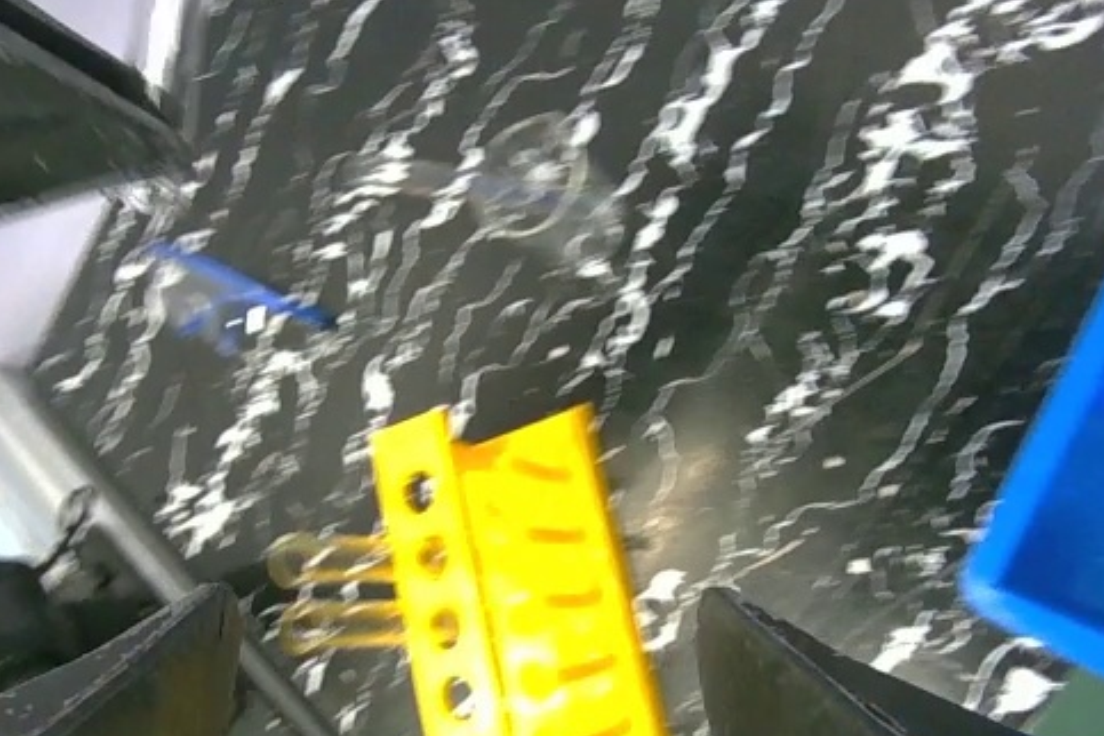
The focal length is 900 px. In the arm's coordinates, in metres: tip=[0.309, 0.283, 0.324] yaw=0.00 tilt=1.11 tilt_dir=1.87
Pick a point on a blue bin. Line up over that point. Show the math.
Blue bin: at (1084, 563)
Where the gripper would land: (821, 607)
Gap right in the picture ≈ 0.103 m
Gap up in the picture ≈ 0.016 m
Picture right, in the arm's axes = (cos(yaw), sin(yaw)) = (cos(0.00), sin(0.00)) = (1.000, 0.000)
Picture up, in the arm's axes = (-sin(yaw), cos(yaw)) = (0.000, 1.000)
Move = gap right × picture right + gap up × picture up = 0.103 × (1.000, 0.000) + 0.016 × (0.000, 1.000) = (0.103, 0.016) m
Goal = tip + move = (0.309, 0.283) + (0.103, 0.016) = (0.412, 0.299) m
Distance to move = √(0.103² + 0.016²) = 0.104 m
Already lined up (within 0.02 m)? 0.104 ≥ 0.02, so no
